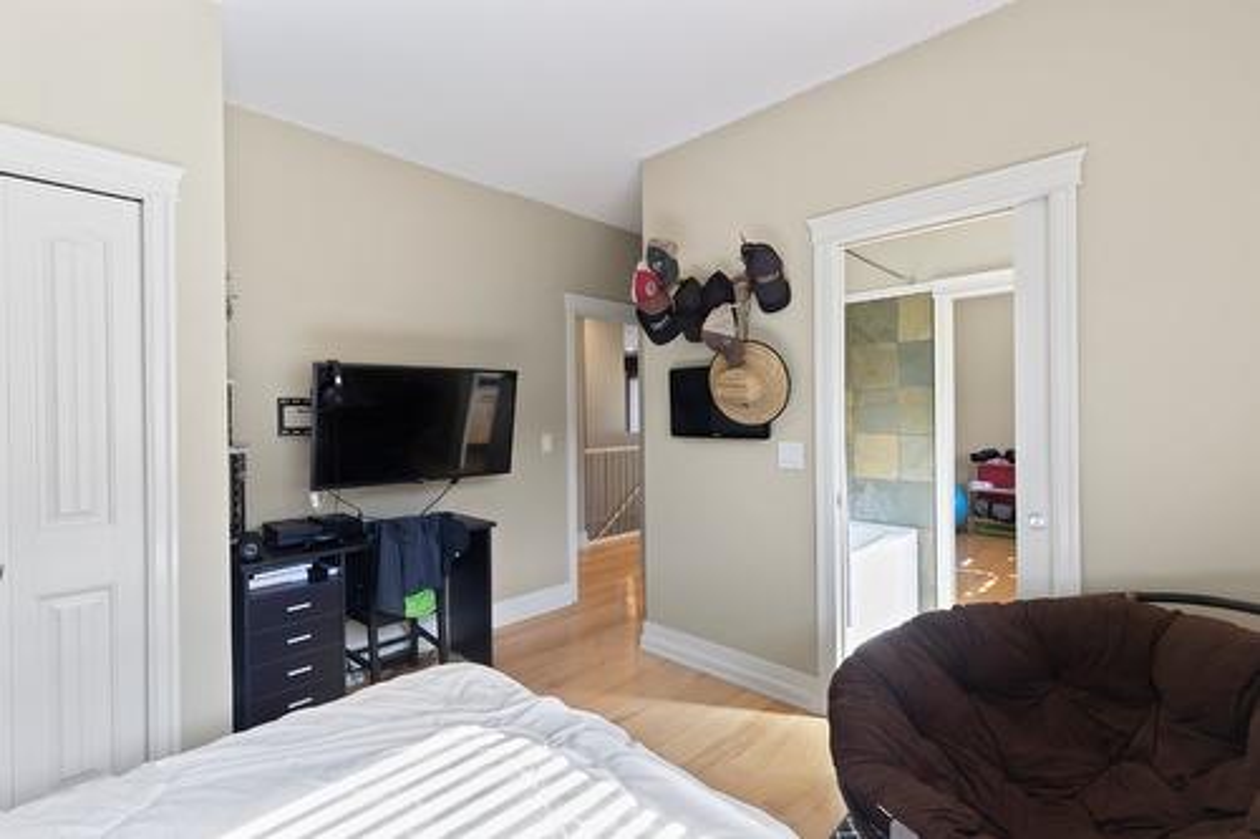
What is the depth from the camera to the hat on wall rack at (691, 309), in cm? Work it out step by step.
Edges: (687, 277), (693, 342)
True size across the line of sight ≈ 34.0 cm
Size in the image = √((693 − 687)² + (342 − 277)²) = 65 px
Focal length ≈ 620 px
Depth = focal length × true size ÷ size in the image = 620 × 34.0 ÷ 65 = 324.3 cm
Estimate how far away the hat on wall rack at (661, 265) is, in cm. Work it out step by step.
Edges: (663, 240), (663, 284)
True size across the line of sight ≈ 22.6 cm
Size in the image = 284 − 240 = 44 px
Depth = focal length × true size ÷ size in the image = 620 × 22.6 ÷ 44 = 318.5 cm
